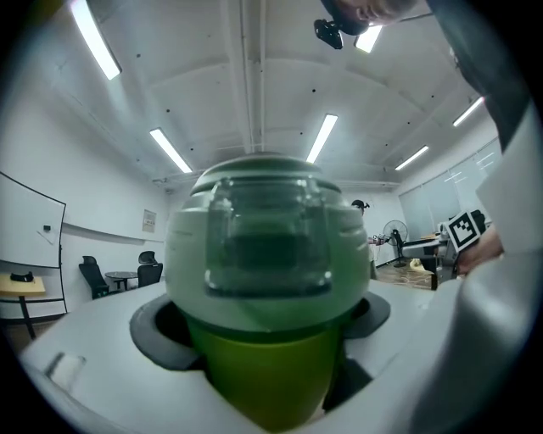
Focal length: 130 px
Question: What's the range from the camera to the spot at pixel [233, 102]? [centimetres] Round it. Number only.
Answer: 176

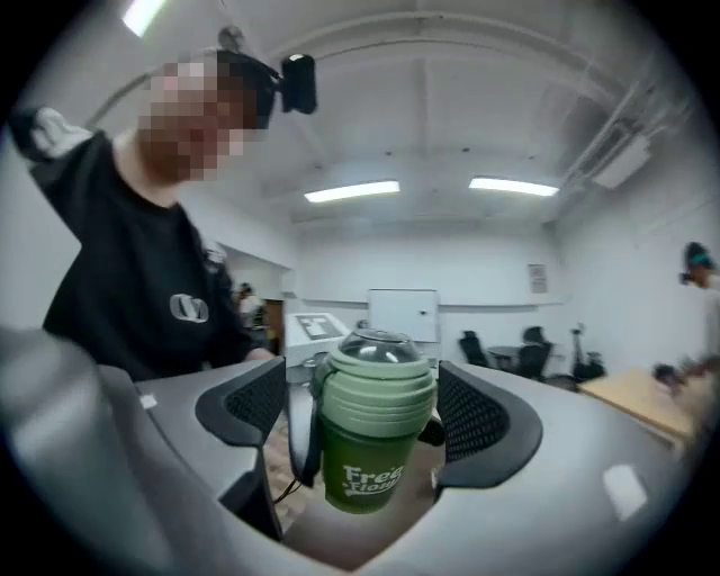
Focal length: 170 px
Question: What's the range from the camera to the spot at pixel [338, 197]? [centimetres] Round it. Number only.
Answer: 222

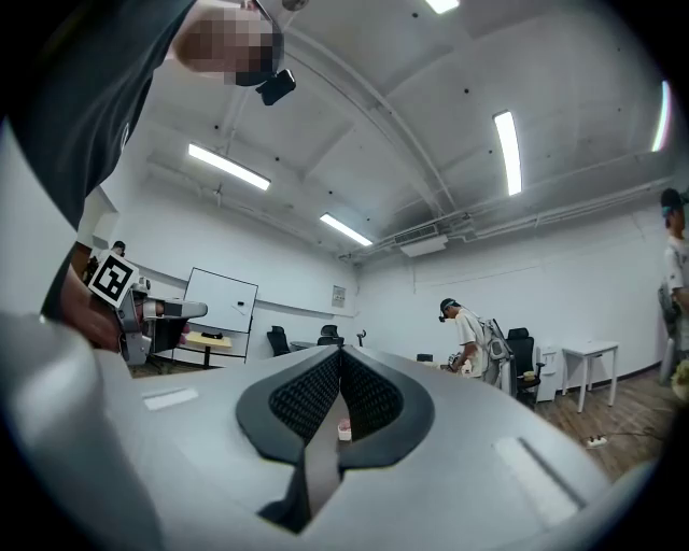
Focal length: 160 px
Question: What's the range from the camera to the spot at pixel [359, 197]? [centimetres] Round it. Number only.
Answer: 296

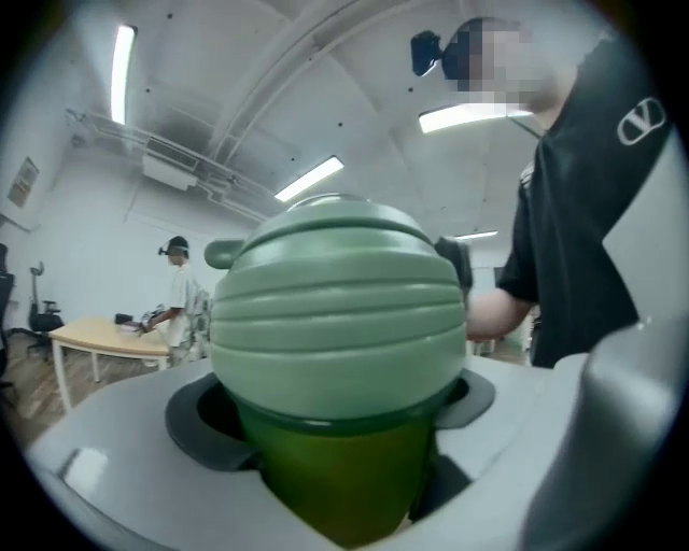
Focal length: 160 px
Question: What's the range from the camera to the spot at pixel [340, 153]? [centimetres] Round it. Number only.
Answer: 244

